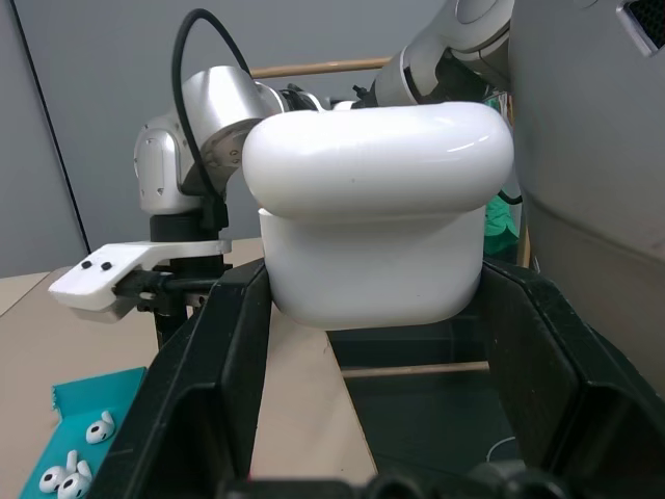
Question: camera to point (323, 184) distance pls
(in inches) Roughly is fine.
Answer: 3 inches

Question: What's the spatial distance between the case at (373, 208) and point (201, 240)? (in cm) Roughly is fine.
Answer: 24 centimeters

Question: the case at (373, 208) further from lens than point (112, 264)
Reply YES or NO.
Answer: NO

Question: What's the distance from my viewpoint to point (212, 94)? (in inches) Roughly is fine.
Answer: 10 inches

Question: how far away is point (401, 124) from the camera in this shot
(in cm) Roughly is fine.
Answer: 7 centimeters

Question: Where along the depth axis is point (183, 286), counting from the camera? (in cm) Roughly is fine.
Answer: 25 centimeters

